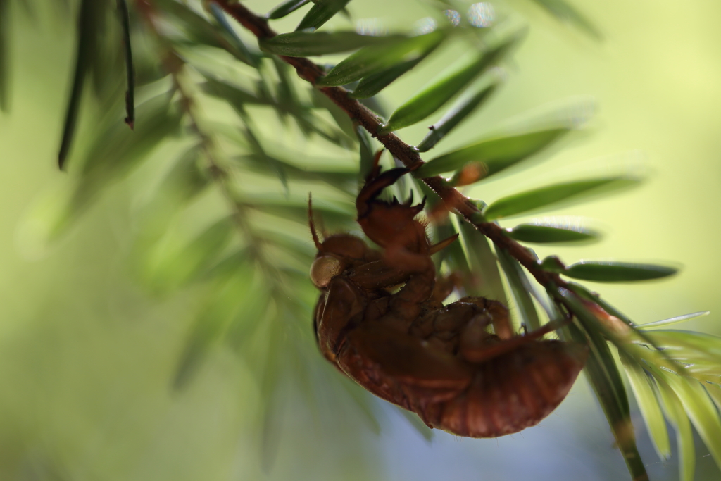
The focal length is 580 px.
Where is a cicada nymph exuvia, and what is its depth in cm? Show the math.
Position in the image: (427, 328)
Opposite edges: (308, 213), (538, 421)
Size in the image = √((538 - 308)² + (421 - 213)²) = 310 px
Physical size ≈ 2.6 cm
Distance from the camera = focal length · physical size / size in the image = 580 · 2.6 / 310 = 4.9 cm
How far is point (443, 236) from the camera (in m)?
0.052
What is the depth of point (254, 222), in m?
0.063
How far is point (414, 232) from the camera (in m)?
0.049
